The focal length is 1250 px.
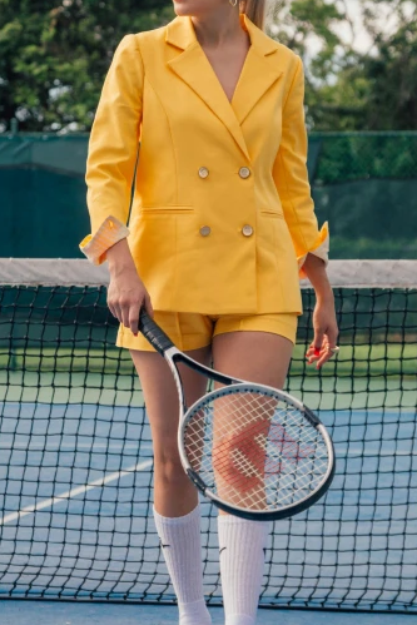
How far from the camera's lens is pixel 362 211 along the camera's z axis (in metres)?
11.0

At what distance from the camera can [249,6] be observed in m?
3.16

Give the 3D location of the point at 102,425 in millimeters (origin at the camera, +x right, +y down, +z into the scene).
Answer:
(-743, 786, 8787)

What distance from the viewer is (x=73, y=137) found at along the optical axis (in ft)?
35.6

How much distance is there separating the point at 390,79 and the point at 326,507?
22098mm

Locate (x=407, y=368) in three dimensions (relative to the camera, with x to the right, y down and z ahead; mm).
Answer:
(1838, 520, 11549)

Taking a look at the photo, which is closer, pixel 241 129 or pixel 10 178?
pixel 241 129

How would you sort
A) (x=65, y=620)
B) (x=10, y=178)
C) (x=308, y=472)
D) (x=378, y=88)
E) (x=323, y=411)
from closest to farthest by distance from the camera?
(x=308, y=472) → (x=65, y=620) → (x=323, y=411) → (x=10, y=178) → (x=378, y=88)

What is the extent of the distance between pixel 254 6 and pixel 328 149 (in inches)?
318

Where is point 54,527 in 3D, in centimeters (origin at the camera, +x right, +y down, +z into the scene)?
(-60, 83, 489)

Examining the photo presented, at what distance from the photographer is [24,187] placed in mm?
10990

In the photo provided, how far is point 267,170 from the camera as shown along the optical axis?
3.04m

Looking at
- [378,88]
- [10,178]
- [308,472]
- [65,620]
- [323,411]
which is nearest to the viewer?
[308,472]

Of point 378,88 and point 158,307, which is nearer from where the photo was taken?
point 158,307

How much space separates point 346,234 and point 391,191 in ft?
1.84

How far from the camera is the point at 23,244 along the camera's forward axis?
431 inches

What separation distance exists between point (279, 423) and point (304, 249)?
502mm

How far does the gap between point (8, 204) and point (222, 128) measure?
8232mm

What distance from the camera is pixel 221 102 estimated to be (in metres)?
2.95

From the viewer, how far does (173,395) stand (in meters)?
3.02

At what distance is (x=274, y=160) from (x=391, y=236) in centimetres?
801

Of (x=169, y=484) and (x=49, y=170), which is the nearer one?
(x=169, y=484)

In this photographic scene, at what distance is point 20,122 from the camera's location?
25.2m
